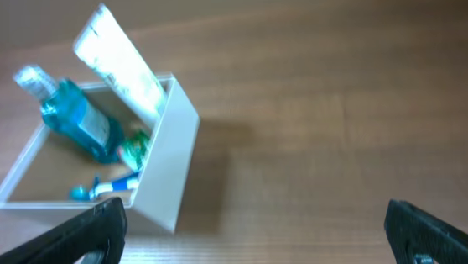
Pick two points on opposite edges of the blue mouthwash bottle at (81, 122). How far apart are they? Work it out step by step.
Real size ≈ 16.7 cm
Opposite edges: (22, 70), (117, 154)
Apparent size = √((117 − 22)² + (154 − 70)²) = 127 px
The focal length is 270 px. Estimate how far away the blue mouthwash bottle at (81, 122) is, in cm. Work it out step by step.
Distance = focal length × real size ÷ apparent size = 270 × 16.7 ÷ 127 = 35.5 cm
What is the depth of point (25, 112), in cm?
56.3
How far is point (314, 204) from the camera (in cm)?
34.0
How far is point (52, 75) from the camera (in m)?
0.626
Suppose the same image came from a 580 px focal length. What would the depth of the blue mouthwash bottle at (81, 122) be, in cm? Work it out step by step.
Distance = focal length × real size ÷ apparent size = 580 × 16.7 ÷ 127 = 76.3 cm
